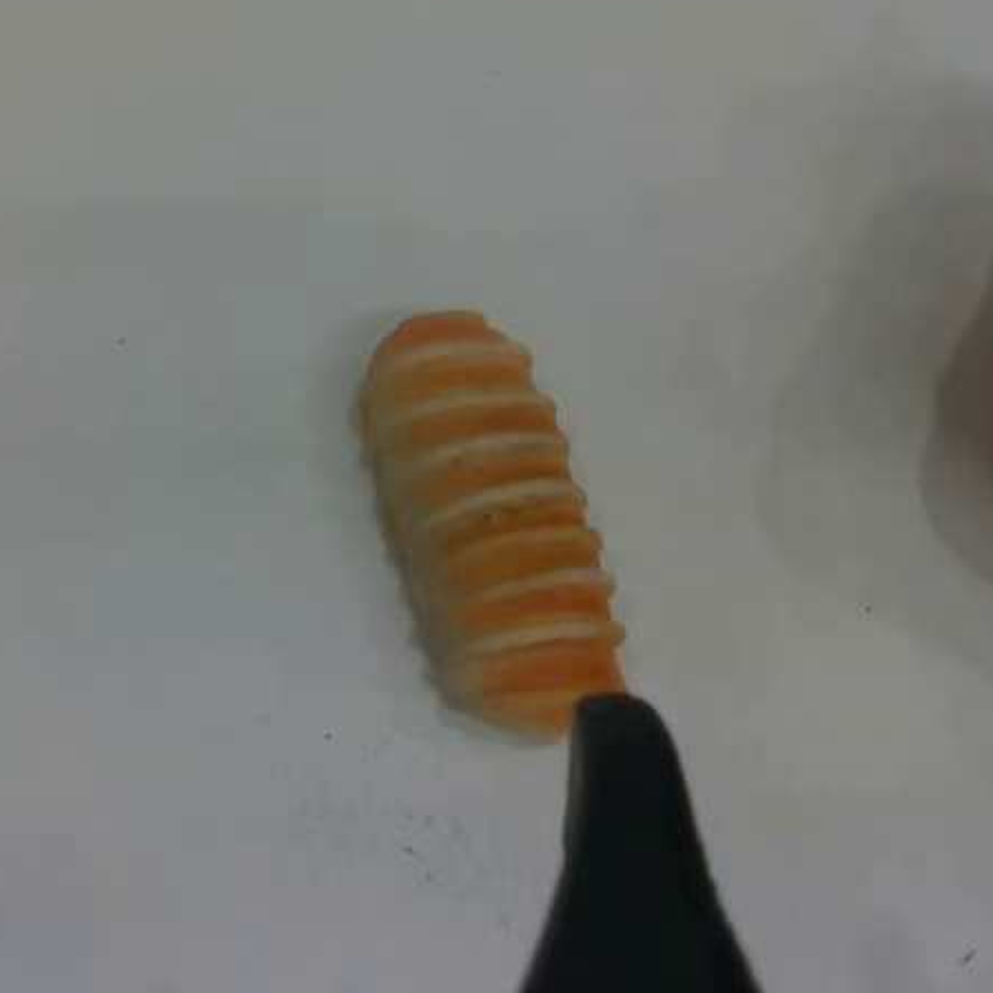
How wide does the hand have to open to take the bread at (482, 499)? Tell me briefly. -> The bread at (482, 499): about 5.7 cm.
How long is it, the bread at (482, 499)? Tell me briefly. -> around 12.9 cm
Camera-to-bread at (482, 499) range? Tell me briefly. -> Approximately 38.0 cm.
